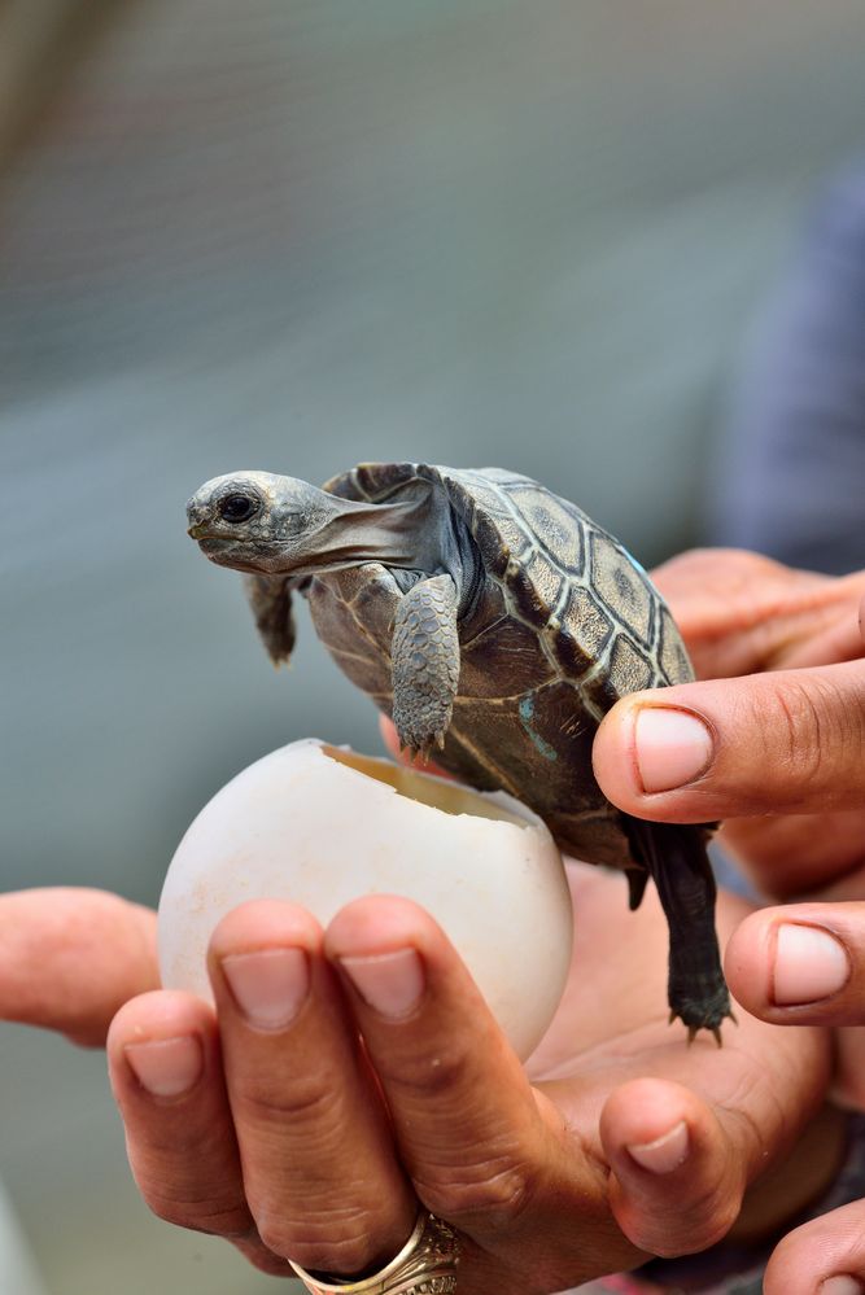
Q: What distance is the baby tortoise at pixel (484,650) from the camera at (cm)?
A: 22.1cm
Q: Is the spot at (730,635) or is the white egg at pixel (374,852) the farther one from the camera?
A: the spot at (730,635)
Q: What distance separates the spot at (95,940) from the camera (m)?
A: 0.277m
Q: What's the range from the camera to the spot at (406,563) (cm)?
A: 22.7cm
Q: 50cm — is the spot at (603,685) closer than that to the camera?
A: yes
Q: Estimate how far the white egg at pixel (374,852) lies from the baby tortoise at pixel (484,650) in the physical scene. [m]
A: 0.032m
